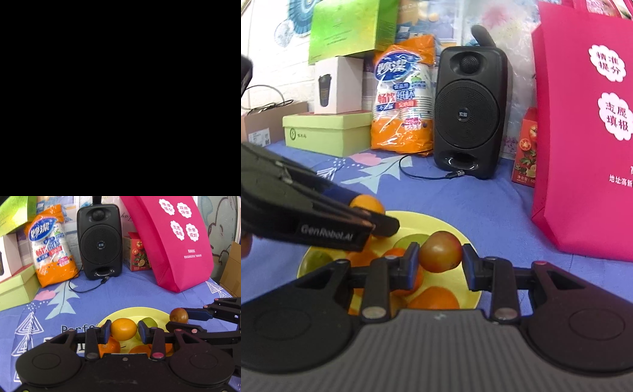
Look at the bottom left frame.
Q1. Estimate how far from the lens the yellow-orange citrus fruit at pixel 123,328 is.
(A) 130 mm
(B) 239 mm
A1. A

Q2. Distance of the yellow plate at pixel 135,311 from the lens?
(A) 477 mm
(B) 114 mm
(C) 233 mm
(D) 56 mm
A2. C

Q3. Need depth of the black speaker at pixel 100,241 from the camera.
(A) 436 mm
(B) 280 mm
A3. B

